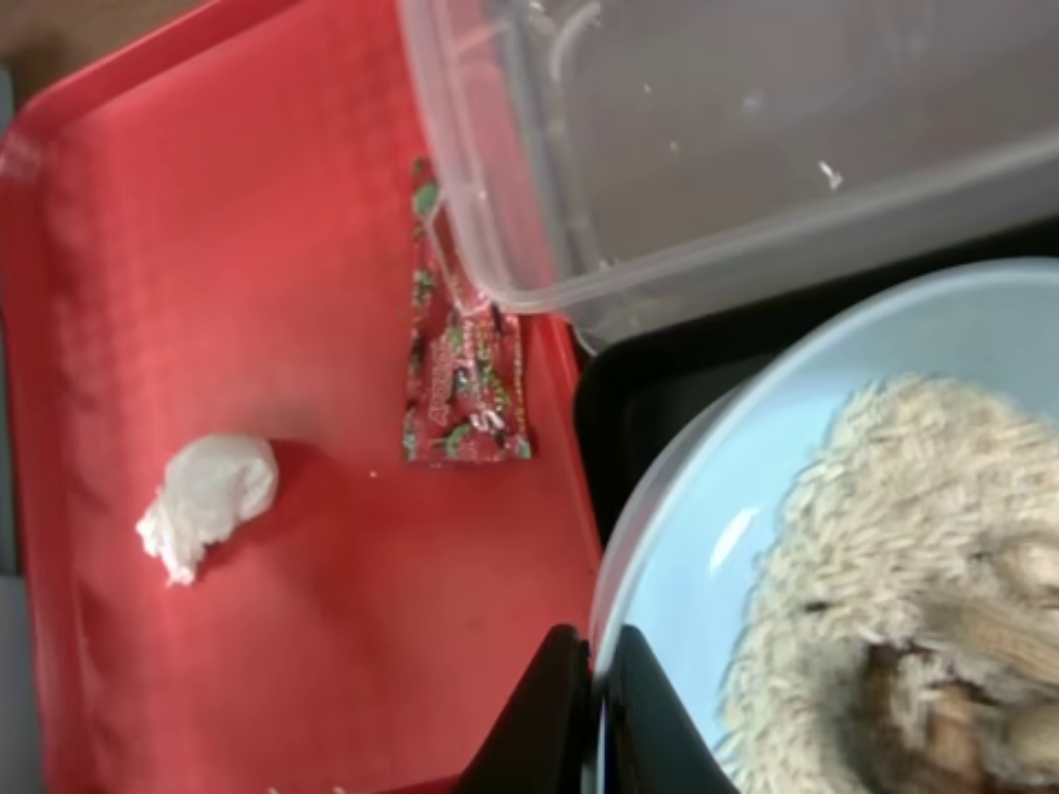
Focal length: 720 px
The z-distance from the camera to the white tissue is 301 mm.
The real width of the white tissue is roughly 39 mm.
